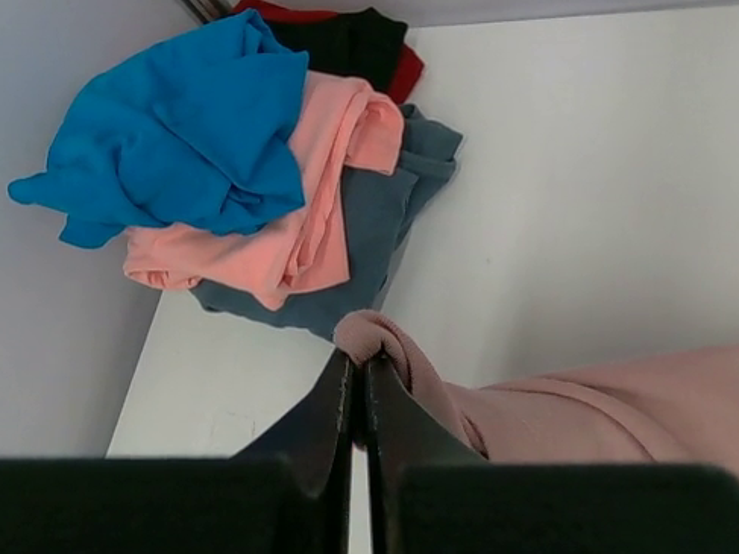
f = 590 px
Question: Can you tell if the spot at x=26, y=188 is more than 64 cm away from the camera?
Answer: No

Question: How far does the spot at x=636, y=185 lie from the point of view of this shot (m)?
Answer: 0.431 m

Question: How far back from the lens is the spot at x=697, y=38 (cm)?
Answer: 45.1 cm

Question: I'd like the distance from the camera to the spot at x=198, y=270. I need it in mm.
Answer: 430 mm

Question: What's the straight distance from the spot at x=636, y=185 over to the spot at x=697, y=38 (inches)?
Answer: 5.1 in

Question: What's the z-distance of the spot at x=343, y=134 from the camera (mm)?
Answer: 424 mm

